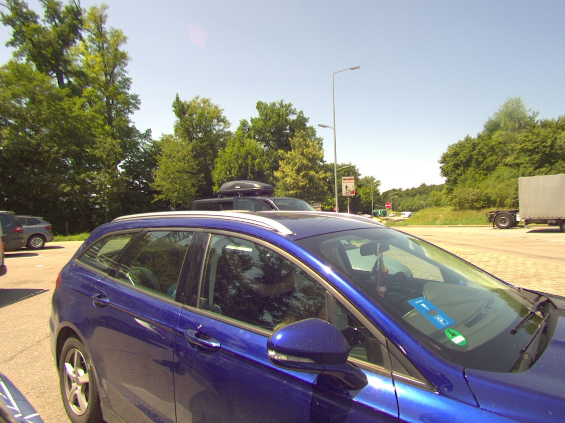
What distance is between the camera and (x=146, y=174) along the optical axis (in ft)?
120

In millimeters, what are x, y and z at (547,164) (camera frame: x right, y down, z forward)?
(26142, -4511, 34708)

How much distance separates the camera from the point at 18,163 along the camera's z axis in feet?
81.8

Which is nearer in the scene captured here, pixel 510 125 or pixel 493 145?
pixel 510 125

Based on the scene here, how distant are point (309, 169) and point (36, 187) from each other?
19.0 m

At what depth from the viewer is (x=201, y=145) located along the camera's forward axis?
47.7 metres

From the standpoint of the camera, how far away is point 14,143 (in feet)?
73.3

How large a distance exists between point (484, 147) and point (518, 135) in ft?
30.0

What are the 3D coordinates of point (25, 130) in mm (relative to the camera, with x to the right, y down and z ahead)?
(-19870, -6096, 27218)

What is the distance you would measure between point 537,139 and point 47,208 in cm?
4516

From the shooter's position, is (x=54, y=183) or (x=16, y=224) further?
(x=54, y=183)

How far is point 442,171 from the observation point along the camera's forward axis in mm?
49815

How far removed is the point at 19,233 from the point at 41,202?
647 inches

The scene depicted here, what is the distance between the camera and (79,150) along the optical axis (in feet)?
84.3

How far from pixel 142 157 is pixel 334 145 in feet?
74.5

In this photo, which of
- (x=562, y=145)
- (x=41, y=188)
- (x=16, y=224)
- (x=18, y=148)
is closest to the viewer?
(x=16, y=224)

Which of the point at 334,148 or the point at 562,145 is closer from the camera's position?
the point at 334,148

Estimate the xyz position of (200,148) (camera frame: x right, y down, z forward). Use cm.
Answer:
(-1014, -760, 4363)

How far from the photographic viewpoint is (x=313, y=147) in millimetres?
24478

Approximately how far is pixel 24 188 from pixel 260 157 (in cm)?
2031

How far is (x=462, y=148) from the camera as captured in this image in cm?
4703

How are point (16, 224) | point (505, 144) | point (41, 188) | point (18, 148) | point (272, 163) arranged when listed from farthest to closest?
point (272, 163) → point (505, 144) → point (41, 188) → point (18, 148) → point (16, 224)

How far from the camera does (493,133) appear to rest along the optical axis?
161 ft
